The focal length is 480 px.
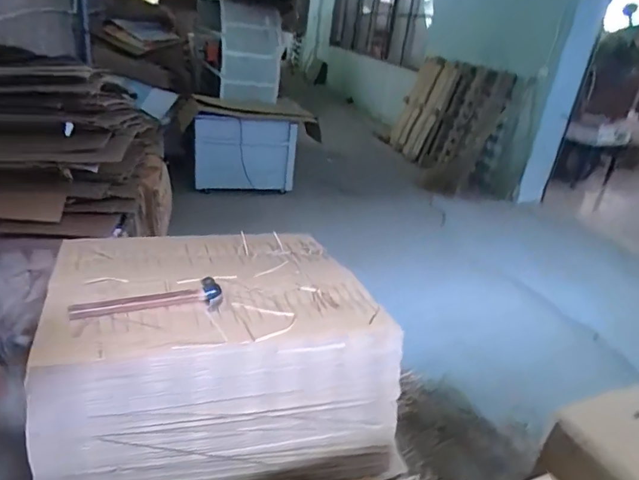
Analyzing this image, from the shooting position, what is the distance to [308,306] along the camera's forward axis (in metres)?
0.876

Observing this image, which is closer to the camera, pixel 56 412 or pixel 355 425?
pixel 56 412

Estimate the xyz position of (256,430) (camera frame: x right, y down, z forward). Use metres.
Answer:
(-0.104, 0.316, 0.777)

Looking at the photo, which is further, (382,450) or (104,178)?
(104,178)

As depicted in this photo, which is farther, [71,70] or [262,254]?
[71,70]

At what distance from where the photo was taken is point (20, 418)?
1412 mm

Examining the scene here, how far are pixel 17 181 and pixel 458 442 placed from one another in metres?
1.983

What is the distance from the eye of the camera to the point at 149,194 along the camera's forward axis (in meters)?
2.586

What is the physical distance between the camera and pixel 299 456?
2.674 ft

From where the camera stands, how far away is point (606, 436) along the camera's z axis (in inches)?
47.87

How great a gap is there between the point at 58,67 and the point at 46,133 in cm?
23.8

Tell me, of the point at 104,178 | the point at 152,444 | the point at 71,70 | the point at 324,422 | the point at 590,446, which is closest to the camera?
the point at 152,444

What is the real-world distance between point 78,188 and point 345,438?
1423 millimetres

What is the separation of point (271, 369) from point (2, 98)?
1.544 m

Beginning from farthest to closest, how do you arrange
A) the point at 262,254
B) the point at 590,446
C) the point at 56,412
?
the point at 590,446, the point at 262,254, the point at 56,412

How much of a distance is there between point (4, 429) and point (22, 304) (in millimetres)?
435

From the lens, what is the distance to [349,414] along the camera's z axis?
2.705 ft

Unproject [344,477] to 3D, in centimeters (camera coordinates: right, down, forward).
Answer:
(4.5, 43.2, 85.8)

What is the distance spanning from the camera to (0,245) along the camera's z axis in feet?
5.415

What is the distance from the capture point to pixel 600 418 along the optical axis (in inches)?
49.12

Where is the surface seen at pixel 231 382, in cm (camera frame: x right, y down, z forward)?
(-13.9, 22.5, 74.1)

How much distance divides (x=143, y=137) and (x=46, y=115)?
88.6 centimetres

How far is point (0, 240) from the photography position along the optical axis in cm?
164.5
